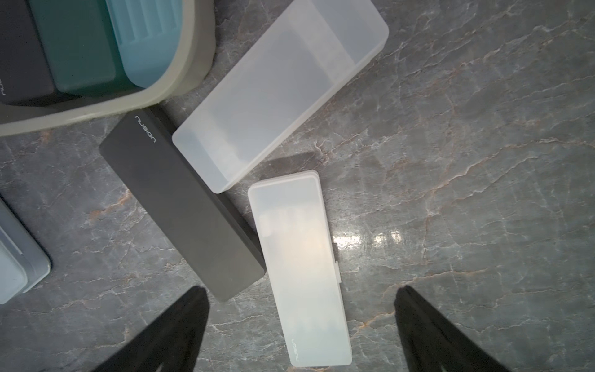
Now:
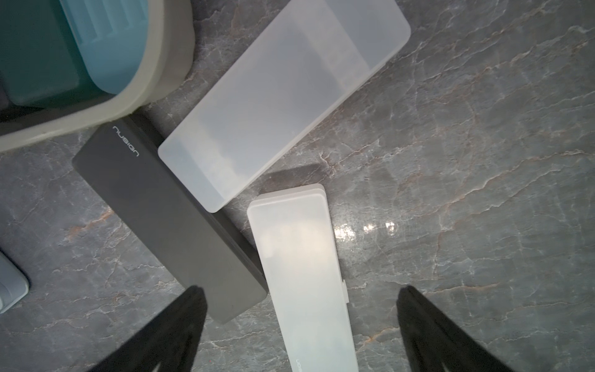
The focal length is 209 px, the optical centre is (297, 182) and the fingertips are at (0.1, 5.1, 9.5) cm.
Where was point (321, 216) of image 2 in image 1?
[315, 199]
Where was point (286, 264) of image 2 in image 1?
[283, 246]
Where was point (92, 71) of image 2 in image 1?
[127, 67]
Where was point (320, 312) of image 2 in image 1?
[316, 296]
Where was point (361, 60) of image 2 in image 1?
[347, 57]
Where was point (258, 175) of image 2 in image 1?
[259, 160]
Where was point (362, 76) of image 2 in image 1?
[348, 70]
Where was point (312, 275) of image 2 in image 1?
[308, 259]
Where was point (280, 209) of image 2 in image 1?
[278, 191]
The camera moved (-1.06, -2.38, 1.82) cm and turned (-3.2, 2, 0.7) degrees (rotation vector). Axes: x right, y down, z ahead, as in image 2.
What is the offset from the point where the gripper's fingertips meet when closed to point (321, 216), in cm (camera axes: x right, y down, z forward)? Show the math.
Same point in image 1: (315, 199)
Lens distortion: small
With the camera's turn undone = (315, 199) rotated by (3.2, -2, -0.7) degrees = (308, 187)
Shift in y = 187 − 216 = -29 px
Pixels from centre = 187 − 182 = 5 px
Depth = (focal length × move down − pixels from centre × move ahead) / shift = (209 × (-2.38) − 5 × 1.82) / (-29) = (-497.42 − 9.1) / (-29) = -506.52 / (-29) = 17.5 cm
Right of the camera = (x − centre x) × depth / focal length = (321 − 297) × 17.5 / 209 = 2.0 cm
Down from the camera = (y − centre y) × depth / focal length = (216 − 182) × 17.5 / 209 = 2.8 cm
From the fingertips = (right, down, depth) − fingertips = (2.0, 2.8, 17.5) − (0.1, 5.1, 9.5) = (1.9, -2.3, 8.0) cm
Would the fingertips close on that exact spot? no
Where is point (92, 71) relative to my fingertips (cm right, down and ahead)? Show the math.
Same point in image 1: (127, 67)
Lens distortion: small, but non-square pixels can throw off triangulation
Depth by eye ≈ 15.3 cm
Right of the camera ≈ -15.1 cm
Down from the camera ≈ -7.6 cm
From the fingertips = (right, down, depth) − fingertips = (-15.1, -7.6, 15.3) − (0.1, 5.1, 9.5) = (-15.2, -12.7, 5.8) cm
Would the fingertips close on that exact spot? no
